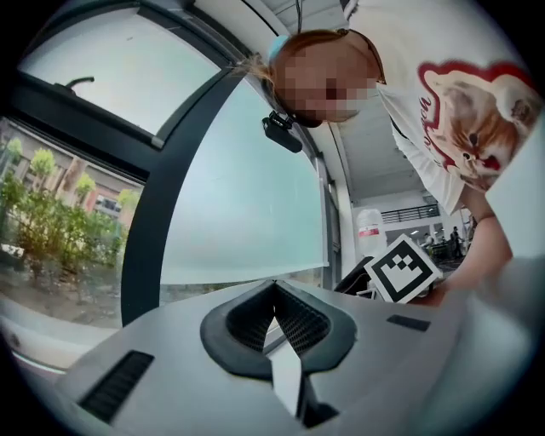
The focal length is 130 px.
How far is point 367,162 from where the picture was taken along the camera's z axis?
253.3 centimetres

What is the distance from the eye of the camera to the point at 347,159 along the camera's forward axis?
2.592m

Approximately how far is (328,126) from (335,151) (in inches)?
22.84

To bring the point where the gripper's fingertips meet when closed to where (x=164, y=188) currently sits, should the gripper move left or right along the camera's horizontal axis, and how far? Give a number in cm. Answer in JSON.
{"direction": "left", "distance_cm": 24.6}

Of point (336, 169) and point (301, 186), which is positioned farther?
point (336, 169)

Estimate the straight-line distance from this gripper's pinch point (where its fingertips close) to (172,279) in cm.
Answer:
37.1

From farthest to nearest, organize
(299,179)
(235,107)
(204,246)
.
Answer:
(299,179) → (235,107) → (204,246)

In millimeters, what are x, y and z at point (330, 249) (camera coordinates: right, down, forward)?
(801, 440, 1635)

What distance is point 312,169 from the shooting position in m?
1.708

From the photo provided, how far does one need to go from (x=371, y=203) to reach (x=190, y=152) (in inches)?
215.77

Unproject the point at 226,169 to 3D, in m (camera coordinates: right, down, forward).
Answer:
(-0.195, -0.204, 0.520)

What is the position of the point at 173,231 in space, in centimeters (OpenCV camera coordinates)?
(-29.1, 4.2, 32.3)

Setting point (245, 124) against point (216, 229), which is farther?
point (245, 124)

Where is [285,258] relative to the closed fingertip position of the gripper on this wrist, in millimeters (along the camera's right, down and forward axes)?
(80, 217, 697)

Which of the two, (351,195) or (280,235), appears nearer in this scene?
(280,235)

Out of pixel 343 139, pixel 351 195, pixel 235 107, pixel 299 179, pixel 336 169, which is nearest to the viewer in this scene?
pixel 235 107

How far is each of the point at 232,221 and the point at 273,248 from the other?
12.37 inches

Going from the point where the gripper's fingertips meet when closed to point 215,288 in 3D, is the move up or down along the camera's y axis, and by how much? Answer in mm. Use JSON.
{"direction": "down", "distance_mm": 202}

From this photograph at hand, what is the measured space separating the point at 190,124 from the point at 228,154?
9.86 inches

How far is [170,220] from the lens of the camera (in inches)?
9.38

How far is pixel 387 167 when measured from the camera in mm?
2526

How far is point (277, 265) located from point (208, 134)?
74.8 cm

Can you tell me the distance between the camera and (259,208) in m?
0.664

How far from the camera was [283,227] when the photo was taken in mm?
831

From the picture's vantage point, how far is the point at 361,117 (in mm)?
1573

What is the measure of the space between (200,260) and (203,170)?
31.9 cm

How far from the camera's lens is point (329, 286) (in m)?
1.544
